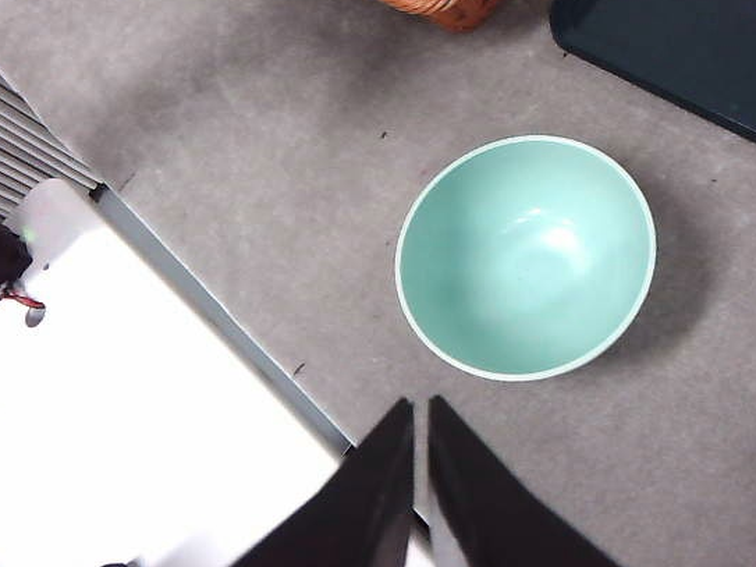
For the bowl, the width is 12.4 centimeters.
The bowl appears at a camera distance of 34.2 centimeters.
